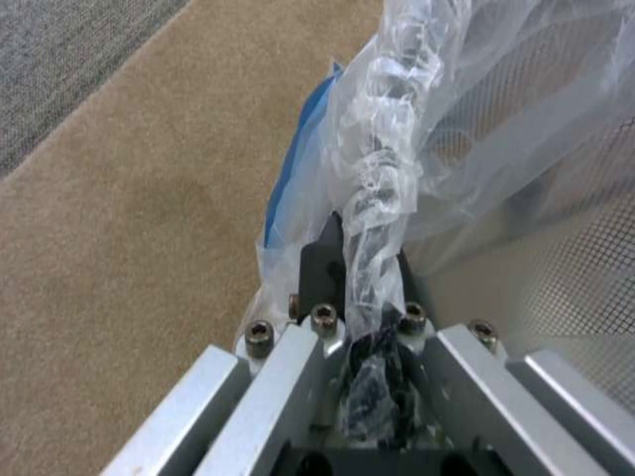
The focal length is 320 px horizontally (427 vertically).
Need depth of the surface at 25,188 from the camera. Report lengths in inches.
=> It's 14.1 inches away.
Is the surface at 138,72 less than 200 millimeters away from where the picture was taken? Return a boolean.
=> false
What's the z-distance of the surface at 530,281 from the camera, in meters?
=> 0.218 meters from the camera.
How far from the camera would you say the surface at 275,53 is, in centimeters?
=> I'd estimate 48.2 centimeters.
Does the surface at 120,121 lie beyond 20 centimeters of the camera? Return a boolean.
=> true
